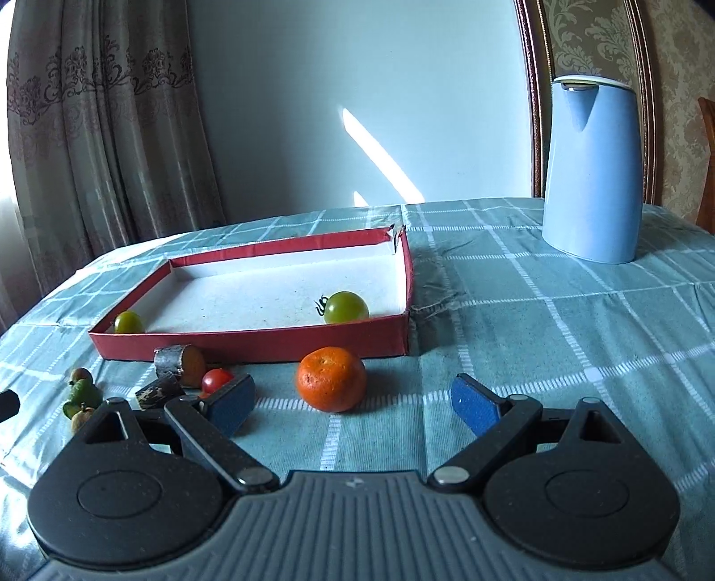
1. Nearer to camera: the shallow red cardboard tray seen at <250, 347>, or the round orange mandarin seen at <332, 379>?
The round orange mandarin.
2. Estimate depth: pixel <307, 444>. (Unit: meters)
0.184 m.
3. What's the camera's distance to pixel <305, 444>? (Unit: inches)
7.2 in.
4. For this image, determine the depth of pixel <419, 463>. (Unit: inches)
6.3 in.
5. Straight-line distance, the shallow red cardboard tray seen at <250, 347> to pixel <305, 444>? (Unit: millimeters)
90 mm.
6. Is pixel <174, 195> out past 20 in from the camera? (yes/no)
Yes.
